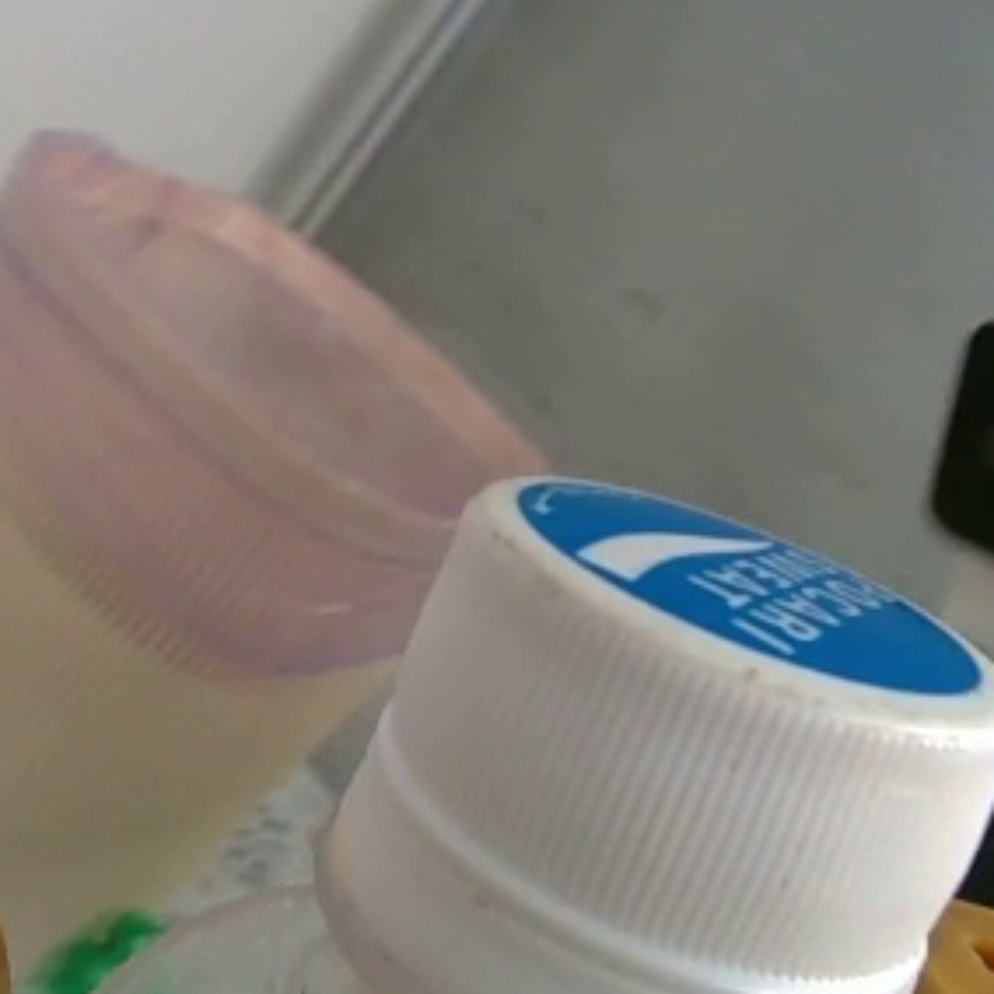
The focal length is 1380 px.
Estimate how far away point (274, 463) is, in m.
0.474
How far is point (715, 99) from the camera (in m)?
0.904
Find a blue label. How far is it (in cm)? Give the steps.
Position in the image: (726, 579)
Edge pixels: (519, 496), (977, 679)
Size in pixels = √((977 - 519)² + (679 - 496)²) = 493 px
True size ≈ 2.6 cm
Depth = focal length · true size / size in pixels = 1380 · 2.6 / 493 = 7.3 cm
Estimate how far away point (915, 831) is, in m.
0.067
